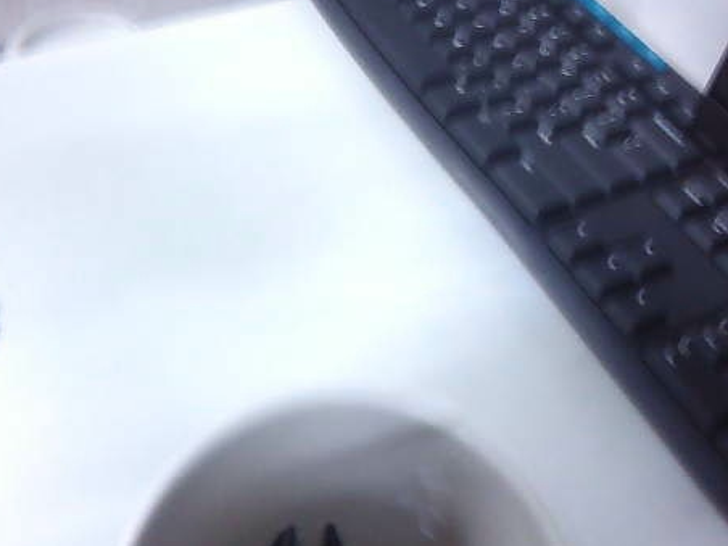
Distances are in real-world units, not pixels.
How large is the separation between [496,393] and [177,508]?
170mm

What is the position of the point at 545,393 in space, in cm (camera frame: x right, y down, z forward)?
(7.2, 4.8, 29.1)

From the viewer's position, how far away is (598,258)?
299 mm

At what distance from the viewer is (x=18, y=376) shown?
0.939ft

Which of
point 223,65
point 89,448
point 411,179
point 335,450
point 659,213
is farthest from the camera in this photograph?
point 223,65

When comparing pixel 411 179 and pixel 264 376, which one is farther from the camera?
pixel 411 179

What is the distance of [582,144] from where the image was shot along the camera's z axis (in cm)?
33.9

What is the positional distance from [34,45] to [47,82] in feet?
0.381

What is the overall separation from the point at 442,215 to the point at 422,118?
0.164ft

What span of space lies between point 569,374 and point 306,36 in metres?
0.245

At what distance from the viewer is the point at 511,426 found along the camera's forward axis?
0.282 metres

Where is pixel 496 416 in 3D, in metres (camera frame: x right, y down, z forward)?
(0.051, 0.055, 0.284)

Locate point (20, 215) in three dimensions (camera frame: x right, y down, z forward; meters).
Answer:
(-0.154, -0.026, 0.333)

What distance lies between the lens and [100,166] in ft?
1.157

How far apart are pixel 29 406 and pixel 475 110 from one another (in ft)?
0.760

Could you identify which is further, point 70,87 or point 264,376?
point 70,87

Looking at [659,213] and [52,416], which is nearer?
[52,416]

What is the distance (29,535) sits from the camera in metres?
0.252

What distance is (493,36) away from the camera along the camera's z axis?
0.388m

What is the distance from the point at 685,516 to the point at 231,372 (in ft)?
0.578

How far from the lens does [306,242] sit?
0.330 metres

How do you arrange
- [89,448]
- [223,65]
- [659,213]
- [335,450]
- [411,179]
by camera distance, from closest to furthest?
[335,450]
[89,448]
[659,213]
[411,179]
[223,65]

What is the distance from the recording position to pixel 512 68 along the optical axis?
37.2 cm
